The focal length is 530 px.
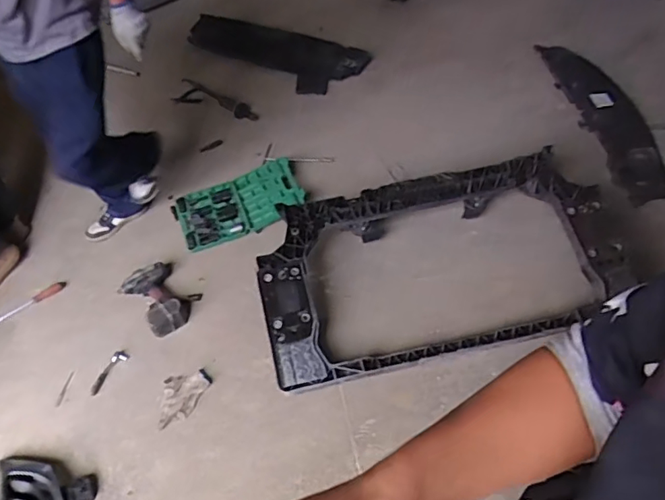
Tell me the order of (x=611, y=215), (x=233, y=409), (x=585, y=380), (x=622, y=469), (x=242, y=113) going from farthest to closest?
(x=242, y=113)
(x=611, y=215)
(x=233, y=409)
(x=585, y=380)
(x=622, y=469)

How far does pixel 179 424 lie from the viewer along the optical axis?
1.509 metres

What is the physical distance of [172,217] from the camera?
2018 mm

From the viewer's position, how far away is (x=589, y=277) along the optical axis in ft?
5.088

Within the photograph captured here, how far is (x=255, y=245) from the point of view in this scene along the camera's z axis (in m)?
1.891

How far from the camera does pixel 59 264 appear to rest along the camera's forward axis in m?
1.965

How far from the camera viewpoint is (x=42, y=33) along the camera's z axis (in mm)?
1324

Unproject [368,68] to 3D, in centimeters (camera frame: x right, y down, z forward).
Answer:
(16.8, -85.4, 247.3)

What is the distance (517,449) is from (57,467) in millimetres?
1469

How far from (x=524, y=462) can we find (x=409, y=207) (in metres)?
1.419

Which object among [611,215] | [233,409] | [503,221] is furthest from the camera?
[503,221]

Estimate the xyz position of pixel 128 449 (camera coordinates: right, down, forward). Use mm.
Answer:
(-577, 561, 1481)

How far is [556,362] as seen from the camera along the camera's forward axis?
396 mm

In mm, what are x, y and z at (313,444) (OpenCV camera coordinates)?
(-52, 535, 1448)

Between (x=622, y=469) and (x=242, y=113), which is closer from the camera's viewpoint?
(x=622, y=469)

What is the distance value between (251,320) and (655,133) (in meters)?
1.591

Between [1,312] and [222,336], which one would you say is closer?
[222,336]

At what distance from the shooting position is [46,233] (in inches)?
79.18

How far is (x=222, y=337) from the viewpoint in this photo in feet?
5.385

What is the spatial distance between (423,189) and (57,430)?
4.346 ft

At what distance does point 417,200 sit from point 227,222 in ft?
2.348

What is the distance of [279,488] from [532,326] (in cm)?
83.1

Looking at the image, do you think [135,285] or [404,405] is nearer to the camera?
[404,405]
